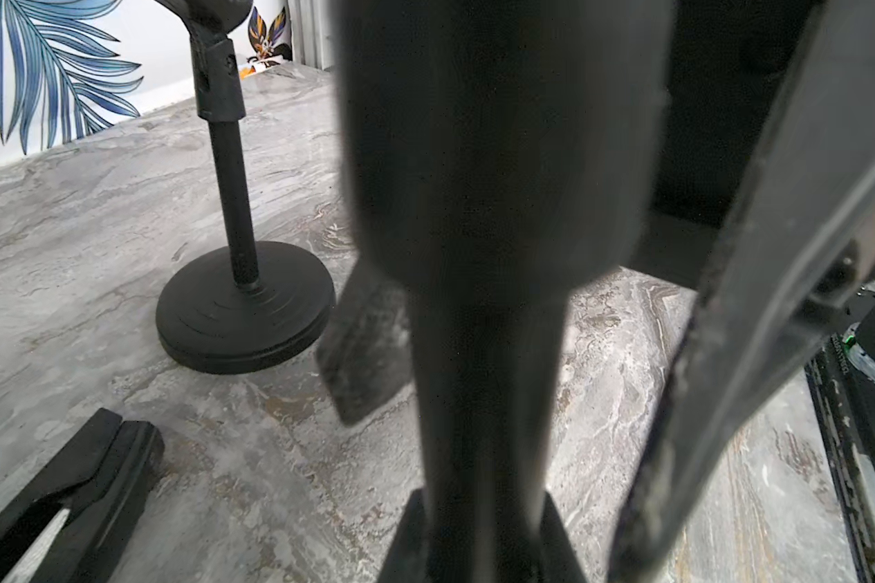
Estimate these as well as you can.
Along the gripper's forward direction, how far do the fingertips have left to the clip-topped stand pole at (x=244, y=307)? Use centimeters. Looks like 20.7 centimeters.
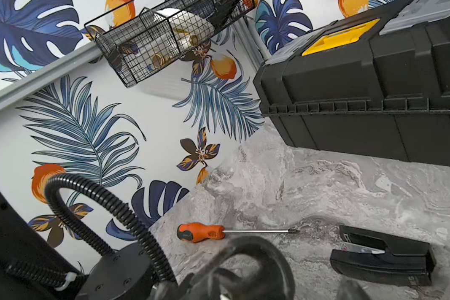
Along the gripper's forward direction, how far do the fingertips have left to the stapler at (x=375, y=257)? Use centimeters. Looks like 15.9 centimeters.
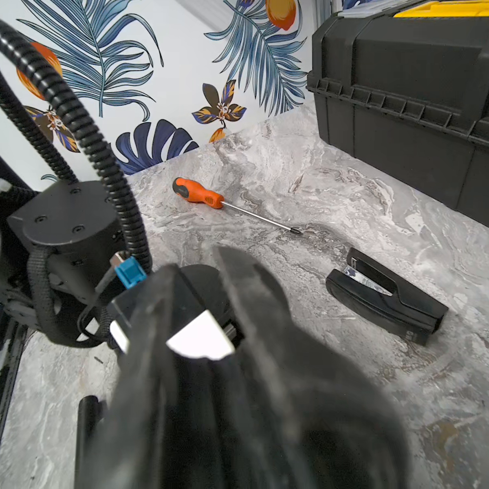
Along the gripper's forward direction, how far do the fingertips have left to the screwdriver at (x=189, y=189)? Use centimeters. Looks like 38.6 centimeters.
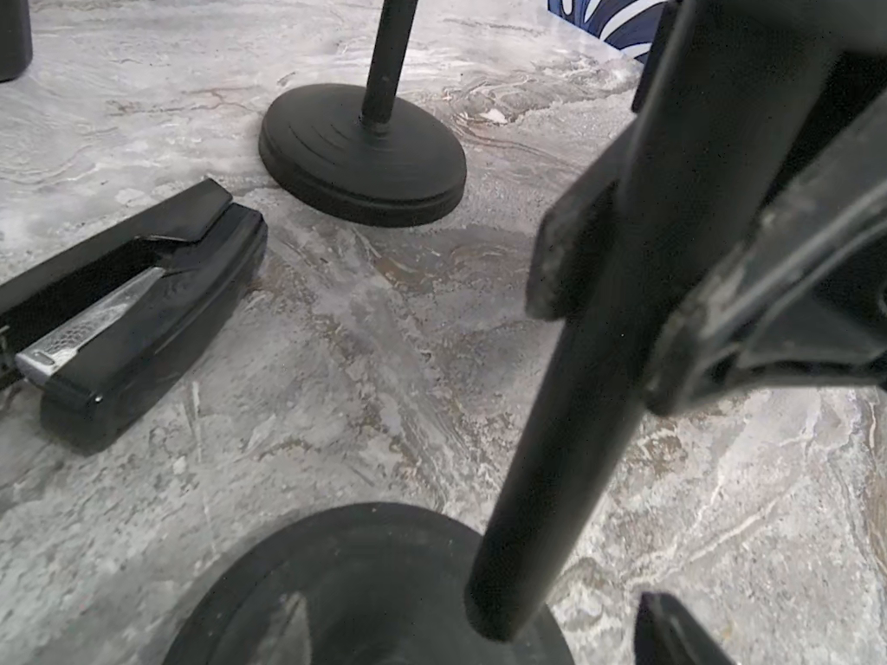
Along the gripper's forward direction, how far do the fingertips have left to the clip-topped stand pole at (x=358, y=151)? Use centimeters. Looks like 23.9 centimeters.
